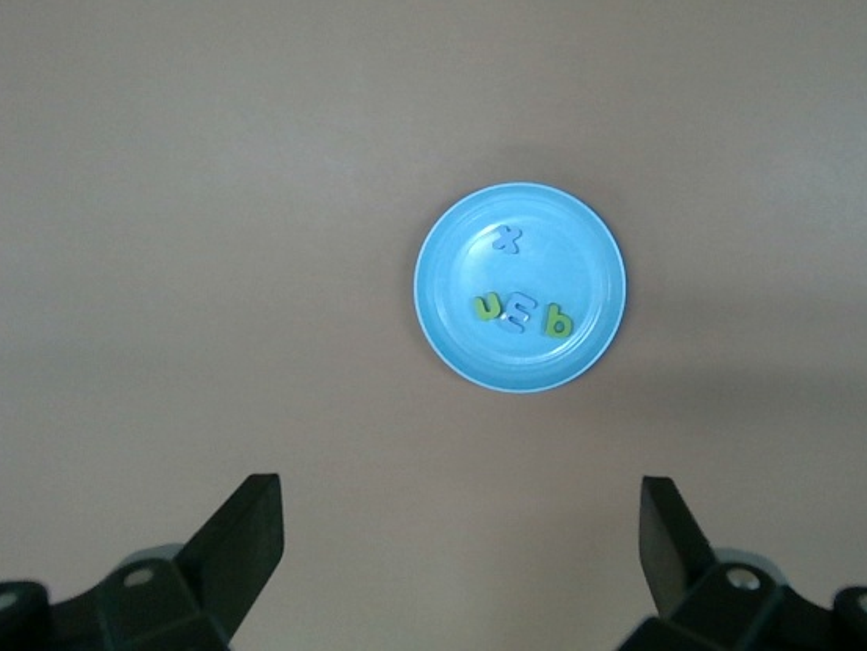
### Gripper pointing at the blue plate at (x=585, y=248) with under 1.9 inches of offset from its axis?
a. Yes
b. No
b

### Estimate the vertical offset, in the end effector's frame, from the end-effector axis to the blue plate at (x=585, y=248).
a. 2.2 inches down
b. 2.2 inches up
b

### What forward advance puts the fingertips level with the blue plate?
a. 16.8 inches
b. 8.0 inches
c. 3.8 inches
a

